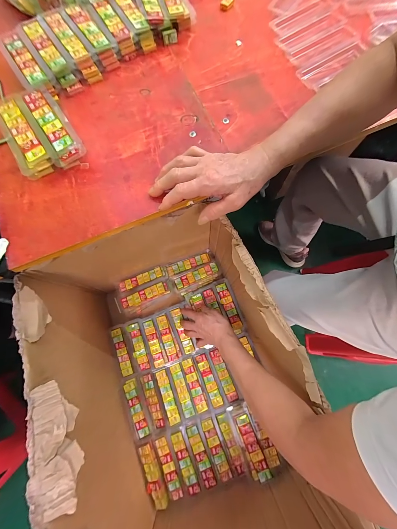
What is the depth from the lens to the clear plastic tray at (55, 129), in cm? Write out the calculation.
Edges: (29, 91), (75, 165)
Physical size across the view ~ 13.0 cm
Apparent size = sqrt((75 - 29)**2 + (165 - 91)**2) = 87 px
Focal length ~ 210 px
Distance from the camera = focal length * physical size / apparent size = 210 * 13.0 / 87 = 31.4 cm
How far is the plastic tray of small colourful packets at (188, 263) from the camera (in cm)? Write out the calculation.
Edges: (167, 272), (210, 256)
Physical size across the view ~ 13.0 cm
Apparent size = sqrt((210 - 167)**2 + (272 - 256)**2) = 46 px
Distance from the camera = focal length * physical size / apparent size = 210 * 13.0 / 46 = 59.3 cm
